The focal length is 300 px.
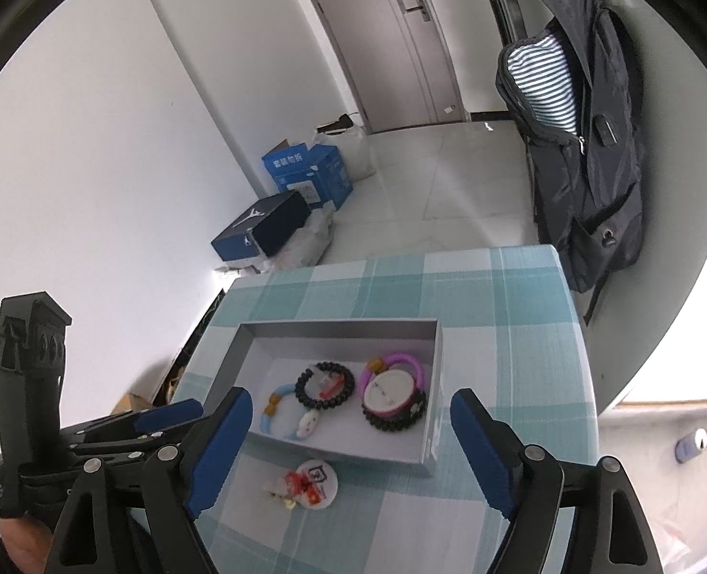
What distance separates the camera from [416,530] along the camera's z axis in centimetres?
14.7

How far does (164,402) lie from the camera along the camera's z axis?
2.864ft

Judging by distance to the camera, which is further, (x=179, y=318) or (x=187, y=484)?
(x=179, y=318)

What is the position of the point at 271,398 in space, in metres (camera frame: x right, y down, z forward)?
(-0.077, 0.104, 0.256)

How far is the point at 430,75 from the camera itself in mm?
1780

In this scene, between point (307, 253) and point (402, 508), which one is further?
point (307, 253)

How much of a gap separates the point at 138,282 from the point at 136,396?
386mm

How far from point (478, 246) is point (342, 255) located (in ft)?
1.680

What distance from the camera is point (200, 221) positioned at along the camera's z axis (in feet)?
3.467

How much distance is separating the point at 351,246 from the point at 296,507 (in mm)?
1045

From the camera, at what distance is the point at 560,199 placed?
0.328 m

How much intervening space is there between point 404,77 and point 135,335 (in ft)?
7.809

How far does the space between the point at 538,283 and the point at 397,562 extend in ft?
0.885

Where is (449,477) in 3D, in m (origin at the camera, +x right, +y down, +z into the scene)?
(0.068, 0.132, 0.168)

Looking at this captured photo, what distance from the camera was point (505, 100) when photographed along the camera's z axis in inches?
10.15

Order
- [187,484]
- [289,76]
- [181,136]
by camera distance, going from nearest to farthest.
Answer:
[187,484] → [181,136] → [289,76]

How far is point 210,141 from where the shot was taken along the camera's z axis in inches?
41.47

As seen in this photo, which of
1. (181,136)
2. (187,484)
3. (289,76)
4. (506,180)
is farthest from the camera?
(289,76)

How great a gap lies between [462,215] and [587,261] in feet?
2.672

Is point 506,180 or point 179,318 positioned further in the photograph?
point 506,180

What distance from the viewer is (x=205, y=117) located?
1007 mm

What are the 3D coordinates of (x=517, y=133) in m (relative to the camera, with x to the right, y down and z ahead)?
(1.079, -1.040, 1.552)

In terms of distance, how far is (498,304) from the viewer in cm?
25.3
